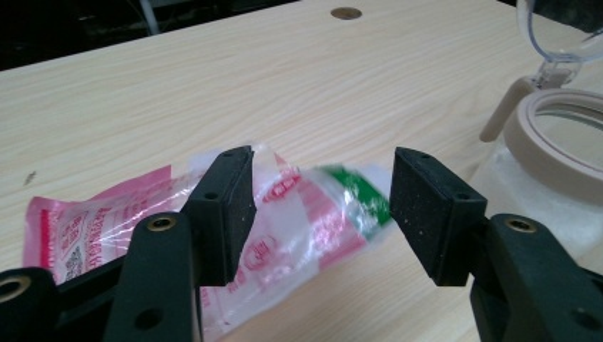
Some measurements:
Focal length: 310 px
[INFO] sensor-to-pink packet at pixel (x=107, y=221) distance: 180 millimeters
